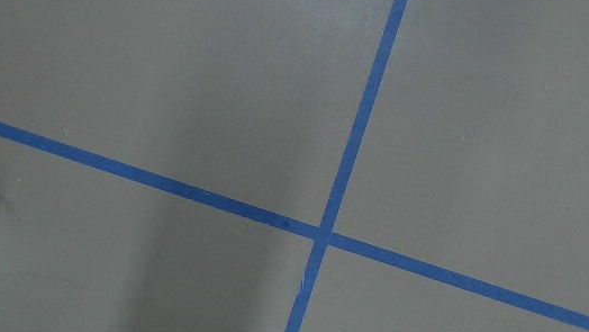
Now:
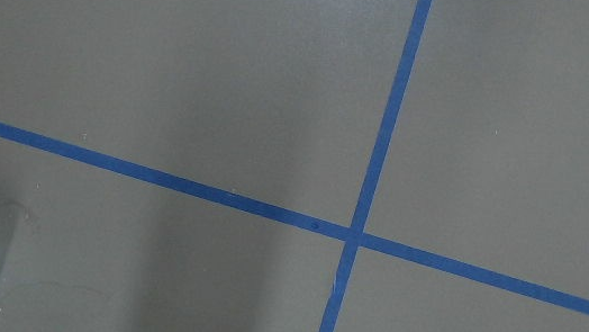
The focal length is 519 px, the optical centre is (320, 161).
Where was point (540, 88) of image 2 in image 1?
[506, 97]
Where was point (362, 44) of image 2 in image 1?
[336, 51]
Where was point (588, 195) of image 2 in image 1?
[551, 201]
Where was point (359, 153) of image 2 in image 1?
[330, 155]
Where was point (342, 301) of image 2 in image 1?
[310, 298]
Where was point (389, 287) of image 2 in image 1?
[356, 286]
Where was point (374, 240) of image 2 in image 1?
[343, 239]
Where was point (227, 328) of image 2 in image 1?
[197, 321]
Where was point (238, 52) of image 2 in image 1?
[217, 55]
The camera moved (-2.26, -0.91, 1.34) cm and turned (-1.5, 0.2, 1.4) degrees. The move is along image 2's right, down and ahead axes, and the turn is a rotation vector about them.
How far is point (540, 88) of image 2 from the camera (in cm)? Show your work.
In image 1: (506, 97)
Lens distortion: small
Corrected for the turn = (506, 97) rotated by (1.5, -0.2, -1.4) degrees = (503, 79)
Parallax in x = 503 − 540 = -37 px
Pixels from centre = 503 − 320 = 183 px
Depth = (focal length × move right − pixels from centre × move ahead) / parallax = (519 × (-2.26) − 183 × 1.34) / (-37) = (-1172.94 − 245.22) / (-37) = -1418.16 / (-37) = 38.3 cm
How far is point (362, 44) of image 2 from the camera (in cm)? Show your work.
In image 1: (336, 51)
Lens distortion: small
Corrected for the turn = (336, 51) rotated by (1.5, -0.2, -1.4) degrees = (331, 36)
Parallax in x = 331 − 362 = -31 px
Pixels from centre = 331 − 320 = 11 px
Depth = (focal length × move right − pixels from centre × move ahead) / parallax = (519 × (-2.26) − 11 × 1.34) / (-31) = (-1172.94 − 14.74) / (-31) = -1187.68 / (-31) = 38.3 cm
